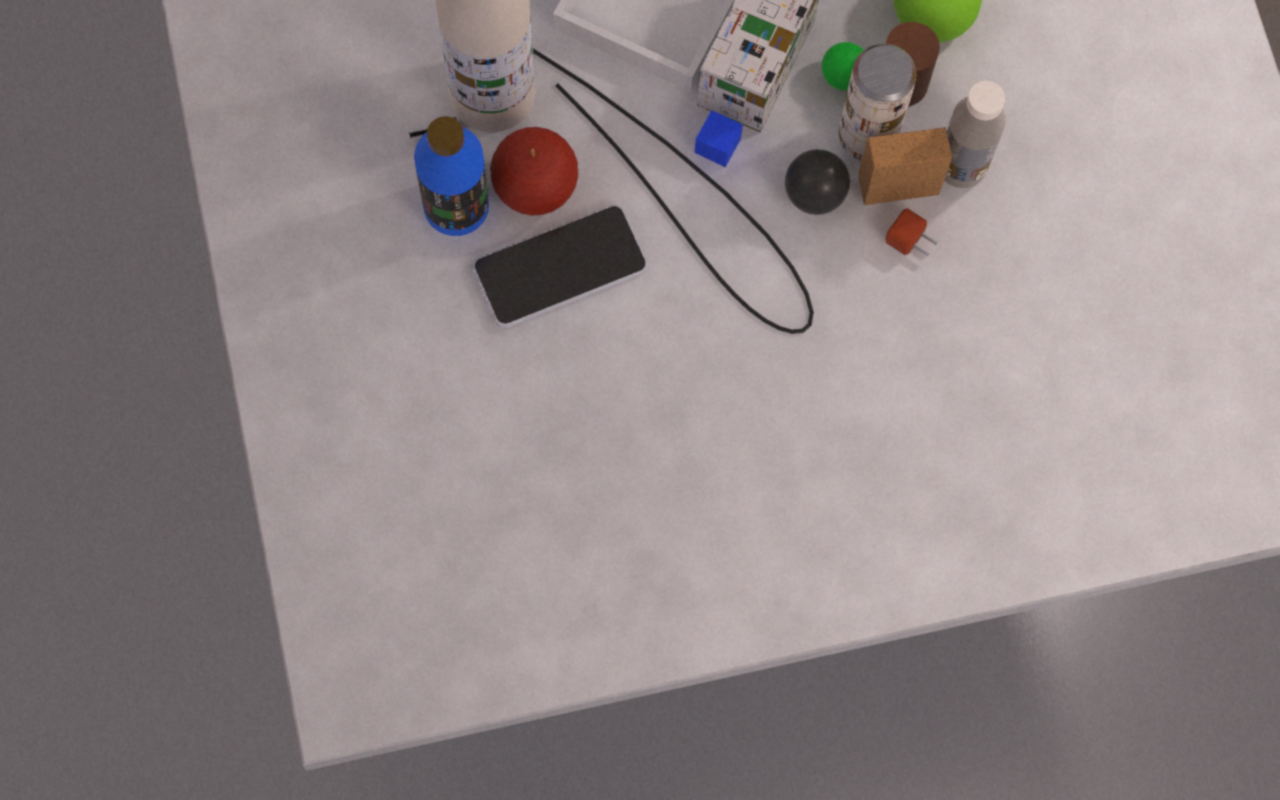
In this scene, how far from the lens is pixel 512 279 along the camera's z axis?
2.050 metres

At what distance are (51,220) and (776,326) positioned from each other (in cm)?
130.8

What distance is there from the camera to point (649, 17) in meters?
2.133

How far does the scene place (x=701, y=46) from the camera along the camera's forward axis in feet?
6.878

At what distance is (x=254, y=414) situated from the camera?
6.623ft

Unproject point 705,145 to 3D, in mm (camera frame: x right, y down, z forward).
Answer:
(57, -222, 2071)

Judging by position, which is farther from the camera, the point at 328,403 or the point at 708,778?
the point at 708,778

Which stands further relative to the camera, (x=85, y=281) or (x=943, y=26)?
(x=85, y=281)

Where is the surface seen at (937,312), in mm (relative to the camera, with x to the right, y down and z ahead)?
(257, -76, 2056)

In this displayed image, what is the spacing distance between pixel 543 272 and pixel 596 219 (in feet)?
0.220

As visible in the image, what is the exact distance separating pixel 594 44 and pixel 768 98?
176mm

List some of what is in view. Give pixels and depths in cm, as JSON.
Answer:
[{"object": "ball", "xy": [840, 64], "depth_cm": 208.1}, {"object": "box", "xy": [904, 166], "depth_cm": 201.2}]

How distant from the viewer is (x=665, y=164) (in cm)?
209.4

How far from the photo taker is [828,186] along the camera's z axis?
2034mm

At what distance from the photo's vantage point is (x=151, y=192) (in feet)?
9.934

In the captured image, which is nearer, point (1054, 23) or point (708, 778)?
point (1054, 23)

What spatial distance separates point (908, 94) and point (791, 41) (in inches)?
4.97

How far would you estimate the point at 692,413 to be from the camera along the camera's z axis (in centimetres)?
202.5
